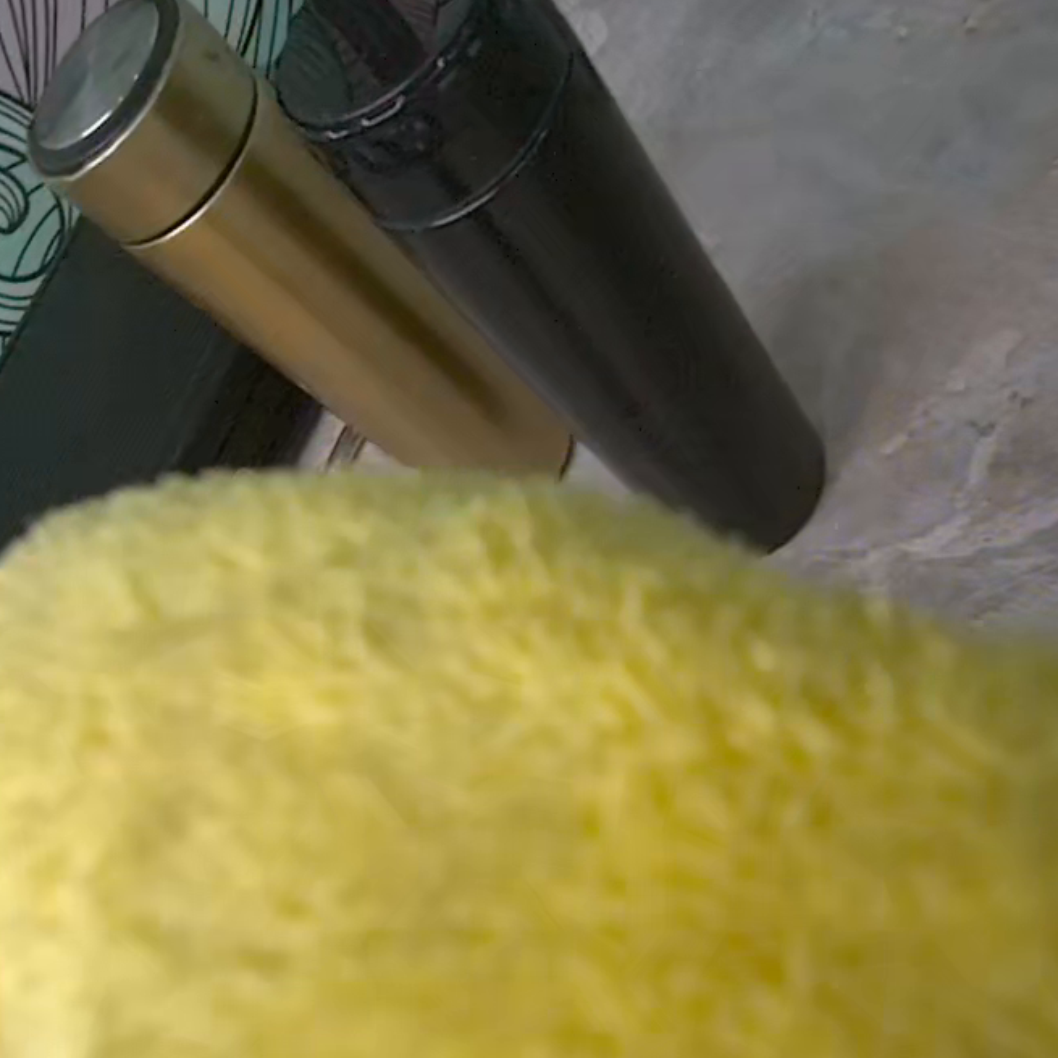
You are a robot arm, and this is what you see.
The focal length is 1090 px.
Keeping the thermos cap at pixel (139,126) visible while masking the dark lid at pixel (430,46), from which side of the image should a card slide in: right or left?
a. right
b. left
a
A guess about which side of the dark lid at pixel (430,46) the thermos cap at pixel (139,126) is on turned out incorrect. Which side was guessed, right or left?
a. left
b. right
b
